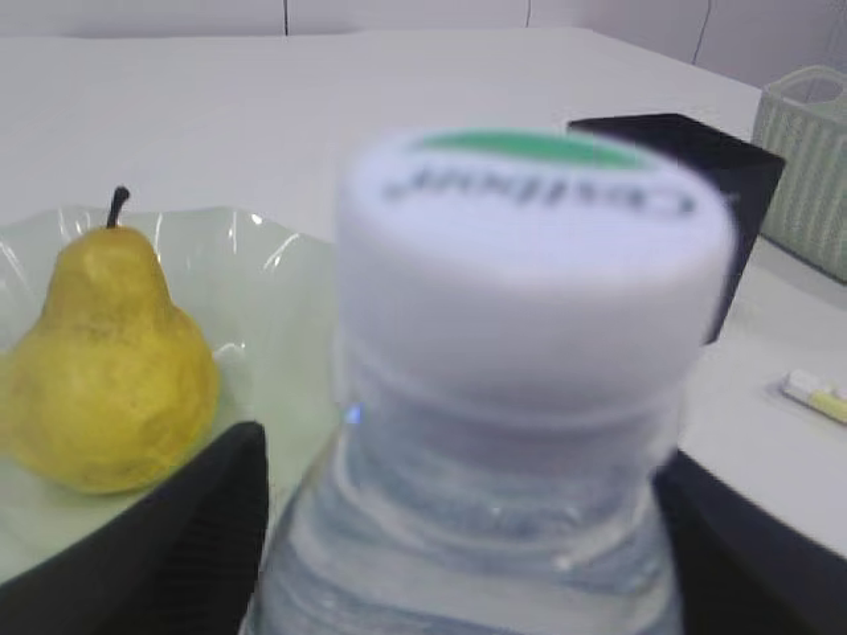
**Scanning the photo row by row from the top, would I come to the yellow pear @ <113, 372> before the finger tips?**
yes

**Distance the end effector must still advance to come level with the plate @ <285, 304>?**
17.9 cm

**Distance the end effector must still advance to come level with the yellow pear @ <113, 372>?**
8.8 cm

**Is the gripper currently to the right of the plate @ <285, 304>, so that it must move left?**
yes

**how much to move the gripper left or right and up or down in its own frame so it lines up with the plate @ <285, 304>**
left 6.8 cm and down 3.9 cm

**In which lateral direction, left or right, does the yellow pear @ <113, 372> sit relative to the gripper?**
left

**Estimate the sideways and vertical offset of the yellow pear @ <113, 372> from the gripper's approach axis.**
left 10.3 cm and down 2.6 cm

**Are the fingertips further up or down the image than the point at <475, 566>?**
up

